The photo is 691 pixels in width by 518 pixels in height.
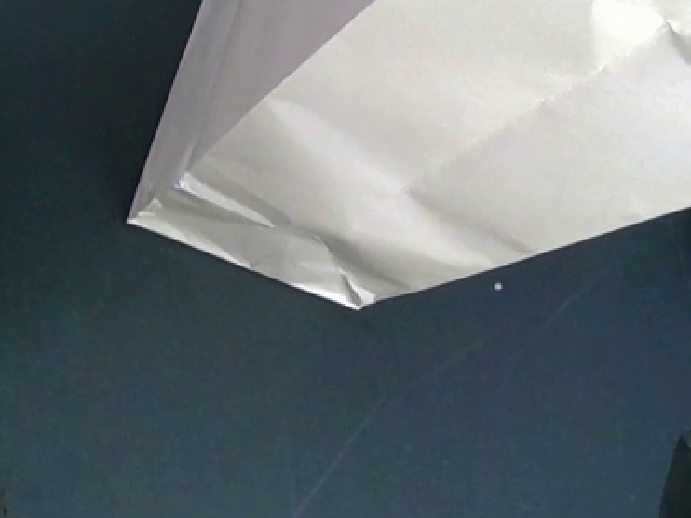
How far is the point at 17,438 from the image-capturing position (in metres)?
0.25

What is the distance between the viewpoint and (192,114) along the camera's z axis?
10.16 inches

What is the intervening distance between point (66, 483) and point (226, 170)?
0.401 feet

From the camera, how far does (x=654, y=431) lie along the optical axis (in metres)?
0.43

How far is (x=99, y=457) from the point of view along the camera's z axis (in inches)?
10.26

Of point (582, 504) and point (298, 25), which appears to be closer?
point (298, 25)

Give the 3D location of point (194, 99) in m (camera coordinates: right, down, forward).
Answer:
(-0.055, -0.058, 0.264)

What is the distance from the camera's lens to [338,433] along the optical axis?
31.6 centimetres

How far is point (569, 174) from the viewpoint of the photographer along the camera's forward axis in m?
0.20

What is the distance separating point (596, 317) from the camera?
427mm

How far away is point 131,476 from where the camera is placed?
265 millimetres

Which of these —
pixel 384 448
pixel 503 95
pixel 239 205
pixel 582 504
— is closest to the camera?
pixel 503 95

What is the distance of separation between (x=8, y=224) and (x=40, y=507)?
3.91 inches

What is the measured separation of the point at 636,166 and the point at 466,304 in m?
0.19

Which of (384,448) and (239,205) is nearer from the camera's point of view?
(239,205)

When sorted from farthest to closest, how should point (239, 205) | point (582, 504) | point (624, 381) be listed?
point (624, 381) → point (582, 504) → point (239, 205)

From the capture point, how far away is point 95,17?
0.985 ft

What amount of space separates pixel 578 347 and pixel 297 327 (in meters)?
0.18

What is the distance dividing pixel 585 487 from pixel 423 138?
264mm

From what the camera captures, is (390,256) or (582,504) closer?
(390,256)

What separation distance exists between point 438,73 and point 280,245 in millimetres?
124

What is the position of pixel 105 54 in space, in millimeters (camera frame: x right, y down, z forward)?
(-100, -85, 299)

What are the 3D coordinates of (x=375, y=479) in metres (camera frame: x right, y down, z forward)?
(0.013, 0.095, 0.320)
